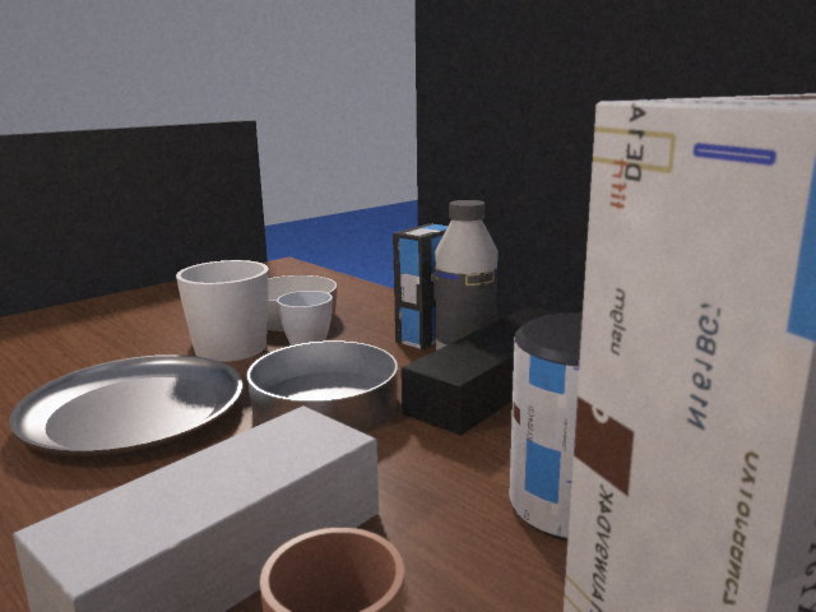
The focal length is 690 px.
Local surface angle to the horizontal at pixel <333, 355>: 89°
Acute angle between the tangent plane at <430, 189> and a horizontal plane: 90°
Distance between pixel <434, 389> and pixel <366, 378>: 10 cm
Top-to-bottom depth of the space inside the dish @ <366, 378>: 3 cm
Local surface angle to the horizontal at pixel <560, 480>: 90°
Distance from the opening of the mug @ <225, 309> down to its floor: 7 cm
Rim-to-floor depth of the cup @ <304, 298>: 4 cm
